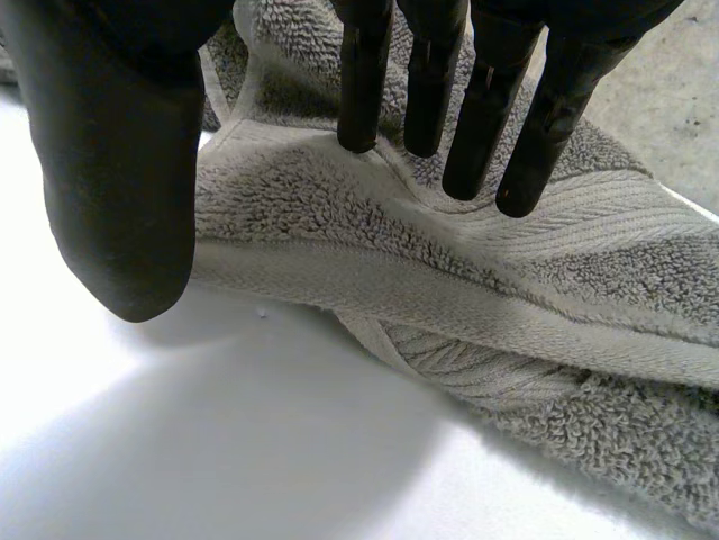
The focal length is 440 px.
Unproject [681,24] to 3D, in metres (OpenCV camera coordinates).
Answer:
(0.384, -0.285, 0.518)

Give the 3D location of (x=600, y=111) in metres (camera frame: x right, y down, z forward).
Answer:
(0.330, -0.208, 0.591)

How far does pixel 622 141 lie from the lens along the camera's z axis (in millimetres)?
584

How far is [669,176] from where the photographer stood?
56.5 centimetres

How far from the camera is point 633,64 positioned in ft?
1.821

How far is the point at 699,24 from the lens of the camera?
0.509 m

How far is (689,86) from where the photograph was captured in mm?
529

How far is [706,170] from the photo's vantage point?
54.1cm

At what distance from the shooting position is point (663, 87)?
0.543m

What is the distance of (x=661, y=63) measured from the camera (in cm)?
53.9

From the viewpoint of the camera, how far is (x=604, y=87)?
579 millimetres

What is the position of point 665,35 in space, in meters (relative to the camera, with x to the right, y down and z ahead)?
(0.374, -0.278, 0.529)
